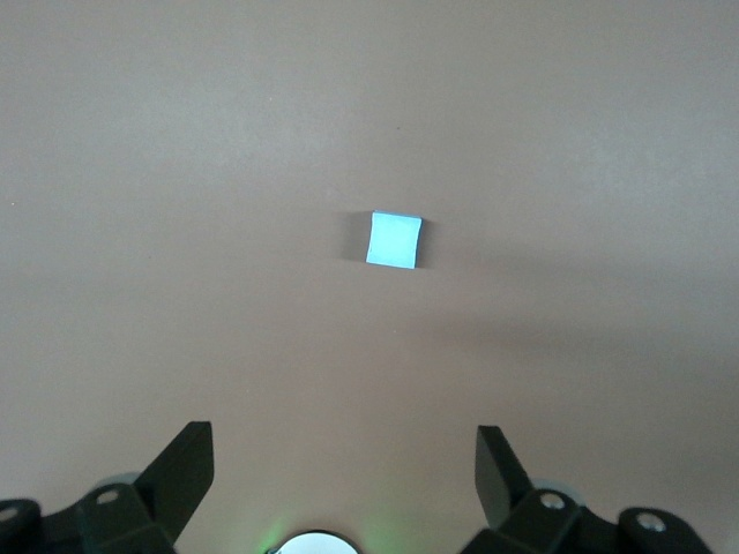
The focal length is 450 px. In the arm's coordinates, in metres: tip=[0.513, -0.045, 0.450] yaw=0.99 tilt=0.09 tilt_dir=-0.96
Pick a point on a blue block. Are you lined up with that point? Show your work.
Blue block: pixel (394, 237)
Going straight down, the gripper lands at: (376, 271)
Offset right in the picture: about 0.024 m
Offset up in the picture: about 0.047 m
Picture right, in the arm's axes = (cos(yaw), sin(yaw)) = (cos(0.99), sin(0.99)) = (0.549, 0.836)
Picture up, in the arm's axes = (-sin(yaw), cos(yaw)) = (-0.836, 0.549)
Move = offset right * picture right + offset up * picture up = 0.024 * (0.549, 0.836) + 0.047 * (-0.836, 0.549) = (-0.026, 0.046) m
Goal = tip + move = (0.513, -0.045) + (-0.026, 0.046) = (0.487, 0.001) m
Distance to move = sqrt((-0.026)^2 + 0.046^2) = 0.053 m
Lined up (within 0.02 m)? 0.053 >= 0.02, so no
